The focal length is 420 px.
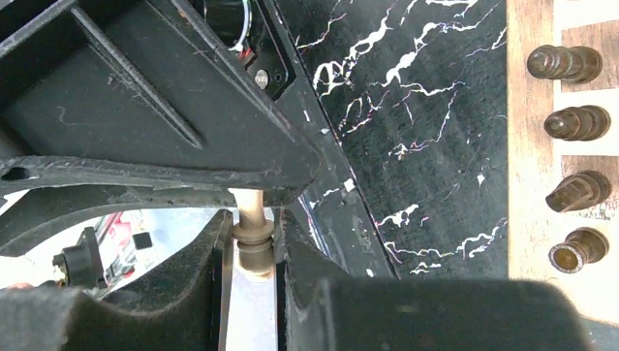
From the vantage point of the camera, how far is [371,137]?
338 mm

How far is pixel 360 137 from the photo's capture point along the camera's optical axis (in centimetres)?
34.6

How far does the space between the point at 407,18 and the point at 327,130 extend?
4.62 inches

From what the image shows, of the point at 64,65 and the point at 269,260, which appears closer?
the point at 64,65

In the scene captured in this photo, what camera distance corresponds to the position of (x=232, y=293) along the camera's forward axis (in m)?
0.485

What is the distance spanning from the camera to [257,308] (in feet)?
1.528

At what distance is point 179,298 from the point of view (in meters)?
0.067

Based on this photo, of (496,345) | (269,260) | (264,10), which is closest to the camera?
(496,345)

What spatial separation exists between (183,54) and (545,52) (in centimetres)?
14.5

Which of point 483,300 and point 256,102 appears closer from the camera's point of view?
point 483,300

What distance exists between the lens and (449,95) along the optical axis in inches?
11.24

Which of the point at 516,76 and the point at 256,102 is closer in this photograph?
the point at 256,102

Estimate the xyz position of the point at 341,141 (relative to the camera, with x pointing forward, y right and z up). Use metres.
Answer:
(0.362, 0.026, 0.029)

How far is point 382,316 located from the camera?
0.033 m

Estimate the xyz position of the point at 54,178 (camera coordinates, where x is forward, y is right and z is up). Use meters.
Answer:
(0.105, -0.067, -0.001)

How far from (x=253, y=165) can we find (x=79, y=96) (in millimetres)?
52

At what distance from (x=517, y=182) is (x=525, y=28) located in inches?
3.19

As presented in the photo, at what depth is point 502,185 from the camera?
268mm

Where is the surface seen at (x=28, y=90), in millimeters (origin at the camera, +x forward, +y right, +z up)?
(109, -78, 23)

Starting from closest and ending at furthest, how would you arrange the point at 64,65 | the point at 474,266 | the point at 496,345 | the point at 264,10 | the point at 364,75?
the point at 496,345, the point at 64,65, the point at 474,266, the point at 364,75, the point at 264,10

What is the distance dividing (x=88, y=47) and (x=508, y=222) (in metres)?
0.250

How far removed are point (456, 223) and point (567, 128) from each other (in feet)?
0.409

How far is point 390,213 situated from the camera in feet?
1.094
